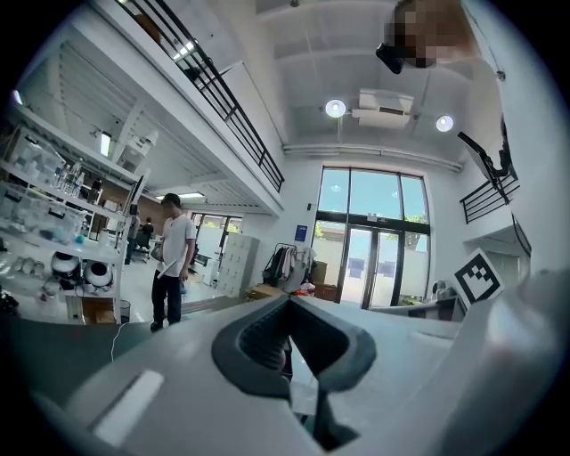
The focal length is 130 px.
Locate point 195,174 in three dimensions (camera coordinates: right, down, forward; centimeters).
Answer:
(-213.1, -130.3, 266.0)

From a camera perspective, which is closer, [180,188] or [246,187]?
[246,187]

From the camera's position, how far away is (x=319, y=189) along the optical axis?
12.587 feet

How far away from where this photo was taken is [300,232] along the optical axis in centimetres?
363.5

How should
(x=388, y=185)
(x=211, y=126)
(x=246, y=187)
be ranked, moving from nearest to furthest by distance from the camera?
(x=211, y=126), (x=246, y=187), (x=388, y=185)

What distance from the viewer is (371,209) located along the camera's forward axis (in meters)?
3.43

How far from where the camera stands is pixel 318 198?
3803 mm

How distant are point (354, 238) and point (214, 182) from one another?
371.8 cm

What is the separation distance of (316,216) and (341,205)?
0.81m

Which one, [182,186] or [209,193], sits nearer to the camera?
[182,186]

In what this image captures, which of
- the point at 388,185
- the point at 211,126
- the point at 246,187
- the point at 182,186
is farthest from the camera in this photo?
the point at 388,185

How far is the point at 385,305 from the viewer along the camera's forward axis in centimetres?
274.3

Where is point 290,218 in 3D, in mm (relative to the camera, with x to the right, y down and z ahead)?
(120, -316, 3825)

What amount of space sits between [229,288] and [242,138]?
3.59 meters

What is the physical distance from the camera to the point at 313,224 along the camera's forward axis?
3596 mm

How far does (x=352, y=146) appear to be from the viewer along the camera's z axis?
332.0cm

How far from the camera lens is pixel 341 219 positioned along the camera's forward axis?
11.787 feet

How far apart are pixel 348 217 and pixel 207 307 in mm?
3971

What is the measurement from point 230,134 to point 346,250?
140.61 inches

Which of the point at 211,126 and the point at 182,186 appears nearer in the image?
the point at 211,126

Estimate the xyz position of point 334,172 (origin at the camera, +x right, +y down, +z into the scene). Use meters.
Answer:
(1.549, -1.863, 4.025)

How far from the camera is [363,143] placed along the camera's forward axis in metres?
3.40

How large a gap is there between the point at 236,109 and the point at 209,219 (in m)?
4.08
